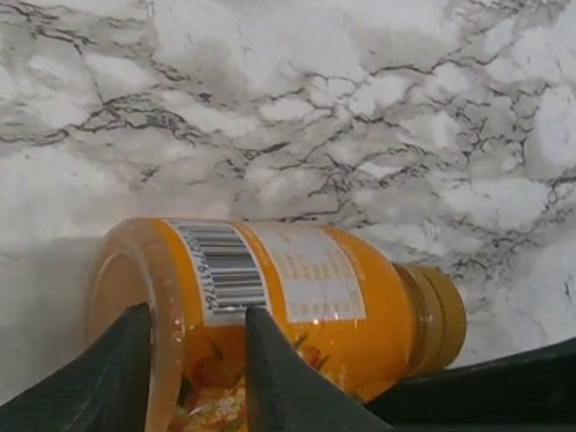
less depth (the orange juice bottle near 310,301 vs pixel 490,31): the orange juice bottle near 310,301
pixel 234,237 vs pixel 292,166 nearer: pixel 234,237
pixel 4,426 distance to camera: 7.6 cm
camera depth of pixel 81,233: 19.4 cm
